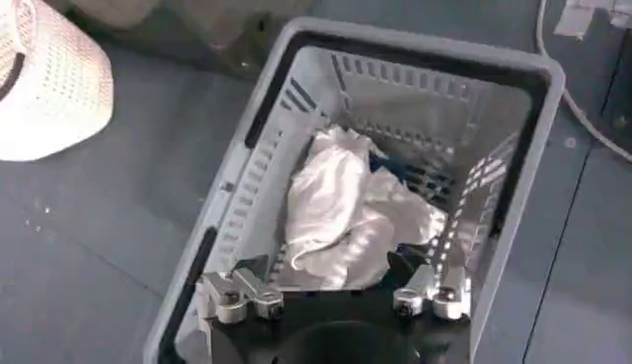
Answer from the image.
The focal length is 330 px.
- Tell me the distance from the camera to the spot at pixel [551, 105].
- Roughly 65.3 cm.
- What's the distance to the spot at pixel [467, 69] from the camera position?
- Roughly 74.5 cm.
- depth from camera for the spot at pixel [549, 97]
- Roughly 65.7 cm.
